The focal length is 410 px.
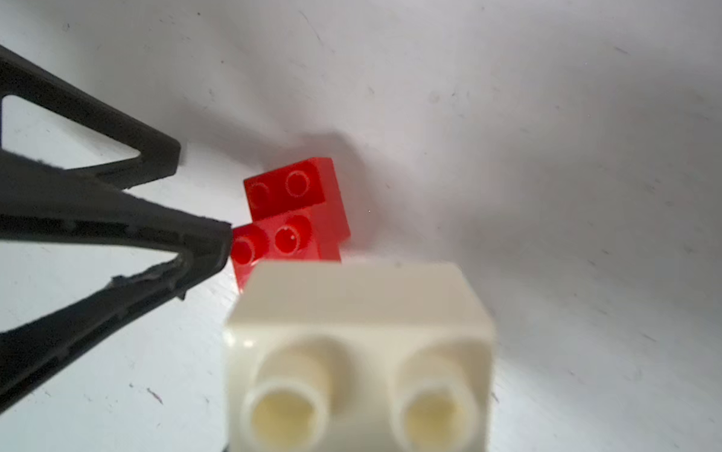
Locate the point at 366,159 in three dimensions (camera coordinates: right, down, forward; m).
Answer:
(0.002, -0.025, 0.158)

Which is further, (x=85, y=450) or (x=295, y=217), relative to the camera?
(x=85, y=450)

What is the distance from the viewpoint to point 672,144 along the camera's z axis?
139 millimetres

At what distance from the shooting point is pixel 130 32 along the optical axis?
170mm

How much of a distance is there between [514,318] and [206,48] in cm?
15.9

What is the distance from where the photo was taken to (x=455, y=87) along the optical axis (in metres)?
0.15

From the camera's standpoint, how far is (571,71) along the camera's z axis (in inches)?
5.53

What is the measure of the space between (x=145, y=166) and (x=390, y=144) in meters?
0.10

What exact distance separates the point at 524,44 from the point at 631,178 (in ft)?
0.19

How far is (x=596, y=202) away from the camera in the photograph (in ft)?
0.48

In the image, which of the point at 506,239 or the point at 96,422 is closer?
the point at 506,239

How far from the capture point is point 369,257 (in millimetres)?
164

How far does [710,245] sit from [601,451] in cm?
7.7

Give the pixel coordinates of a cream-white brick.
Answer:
(356, 348)

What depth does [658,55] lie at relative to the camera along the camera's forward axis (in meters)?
0.14

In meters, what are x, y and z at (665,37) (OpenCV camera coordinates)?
(0.102, -0.059, 0.134)

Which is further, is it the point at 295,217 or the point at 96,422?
the point at 96,422

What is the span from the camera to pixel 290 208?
0.14 meters
